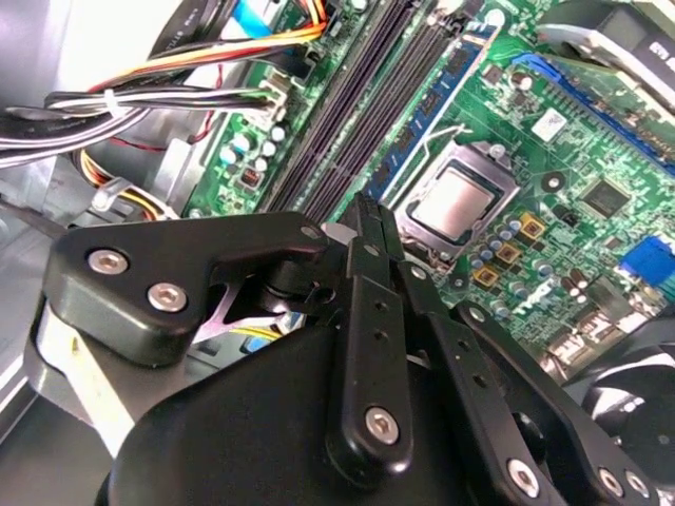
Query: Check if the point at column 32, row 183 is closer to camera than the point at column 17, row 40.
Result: Yep.
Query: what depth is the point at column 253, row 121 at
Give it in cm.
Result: Around 19.7 cm.
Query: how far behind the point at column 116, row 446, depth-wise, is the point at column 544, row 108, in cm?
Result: Around 12.7 cm.
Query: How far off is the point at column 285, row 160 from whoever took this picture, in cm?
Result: Around 20.1 cm.
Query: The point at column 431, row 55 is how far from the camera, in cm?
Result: Around 18.2 cm.
